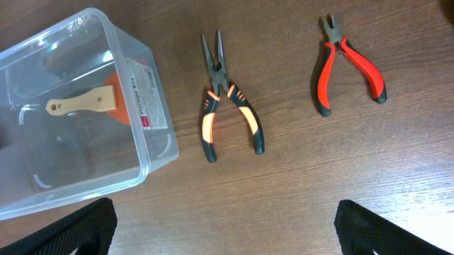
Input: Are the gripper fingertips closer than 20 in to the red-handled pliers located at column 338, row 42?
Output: yes
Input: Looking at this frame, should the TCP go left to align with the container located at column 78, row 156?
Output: yes
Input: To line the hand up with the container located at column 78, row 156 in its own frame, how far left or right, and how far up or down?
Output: left by 23.7 cm, down by 12.4 cm
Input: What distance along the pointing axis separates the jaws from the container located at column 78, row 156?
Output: 24.0 cm
